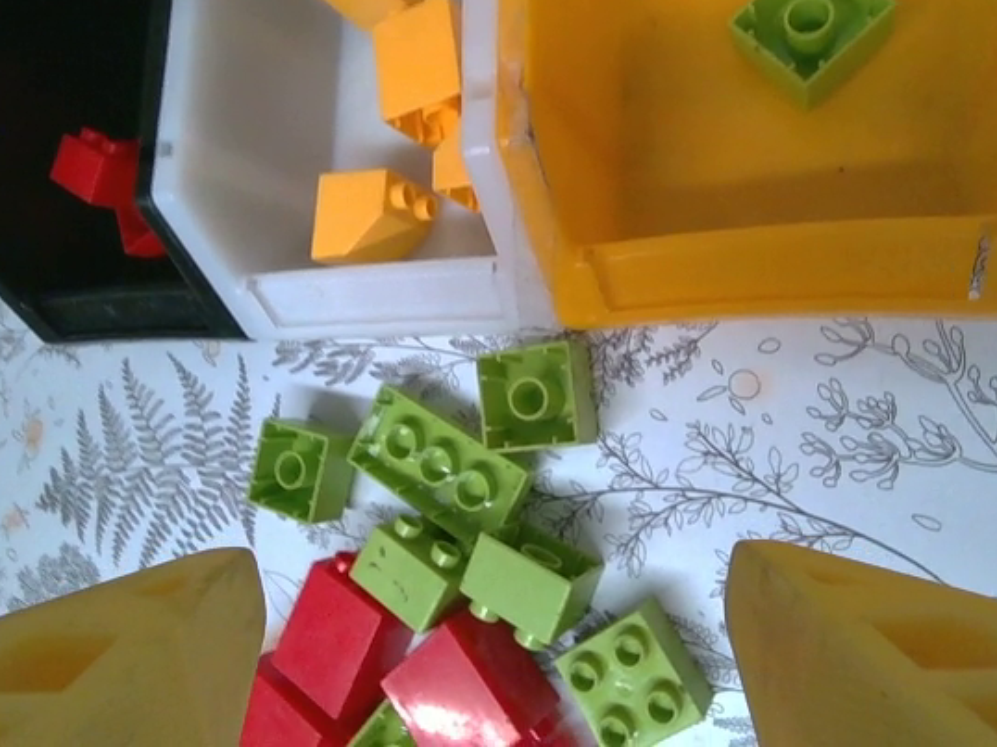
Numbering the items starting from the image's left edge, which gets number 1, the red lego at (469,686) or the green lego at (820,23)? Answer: the red lego
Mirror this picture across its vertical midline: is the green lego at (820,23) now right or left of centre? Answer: left
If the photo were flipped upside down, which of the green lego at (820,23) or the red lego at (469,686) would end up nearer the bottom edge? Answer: the green lego
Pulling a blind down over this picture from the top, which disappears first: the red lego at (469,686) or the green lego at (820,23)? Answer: the green lego
